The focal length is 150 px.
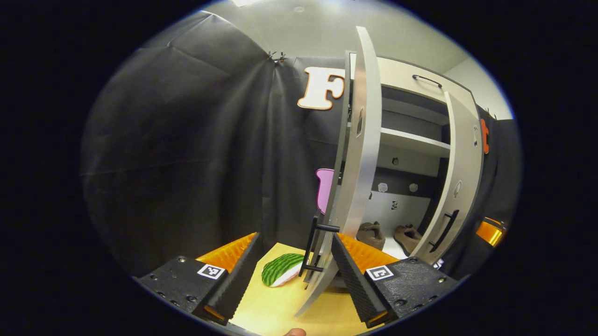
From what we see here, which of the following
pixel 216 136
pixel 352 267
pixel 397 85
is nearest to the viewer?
pixel 352 267

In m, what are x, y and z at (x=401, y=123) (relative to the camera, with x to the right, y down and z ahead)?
(0.441, -0.225, 0.505)

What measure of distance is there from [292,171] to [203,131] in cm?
51.3

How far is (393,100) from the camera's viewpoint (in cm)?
38.2

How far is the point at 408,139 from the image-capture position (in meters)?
0.334

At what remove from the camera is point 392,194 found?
571 mm

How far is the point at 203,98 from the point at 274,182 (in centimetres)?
61.8

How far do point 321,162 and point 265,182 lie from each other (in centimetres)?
35.5

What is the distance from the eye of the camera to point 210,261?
0.072m

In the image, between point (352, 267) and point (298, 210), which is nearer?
point (352, 267)

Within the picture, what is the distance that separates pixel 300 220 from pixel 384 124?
28.87 inches

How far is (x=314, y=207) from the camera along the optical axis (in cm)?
81.5

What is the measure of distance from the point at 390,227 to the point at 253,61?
3.833 feet

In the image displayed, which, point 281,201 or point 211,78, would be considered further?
point 281,201

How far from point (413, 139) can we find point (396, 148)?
0.856 feet

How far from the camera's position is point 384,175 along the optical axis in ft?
1.894

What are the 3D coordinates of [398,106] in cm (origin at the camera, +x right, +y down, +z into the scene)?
(37.4, -27.0, 41.7)

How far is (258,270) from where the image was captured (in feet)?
1.907

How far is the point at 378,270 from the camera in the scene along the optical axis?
0.061 meters

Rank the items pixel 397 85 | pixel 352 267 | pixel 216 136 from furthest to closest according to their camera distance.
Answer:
pixel 216 136
pixel 397 85
pixel 352 267

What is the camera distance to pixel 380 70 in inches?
11.78

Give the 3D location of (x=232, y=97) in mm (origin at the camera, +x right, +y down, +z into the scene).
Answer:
(-276, -347, 516)

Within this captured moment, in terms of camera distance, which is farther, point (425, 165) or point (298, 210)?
point (298, 210)
